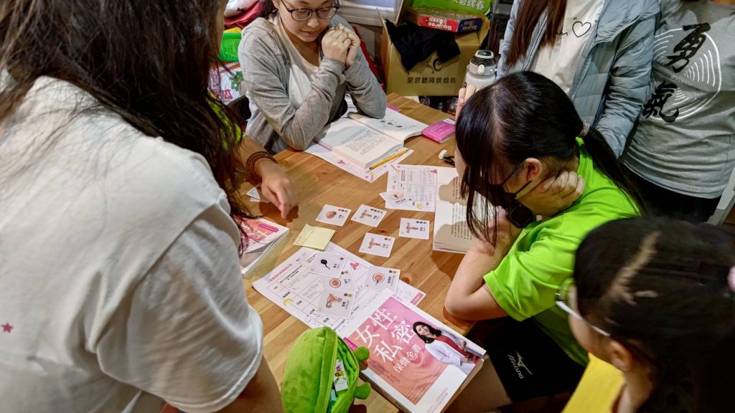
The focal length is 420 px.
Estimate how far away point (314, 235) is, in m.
1.201
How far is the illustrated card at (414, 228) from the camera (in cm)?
125.5
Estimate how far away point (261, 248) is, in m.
1.172
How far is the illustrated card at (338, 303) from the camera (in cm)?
102.8
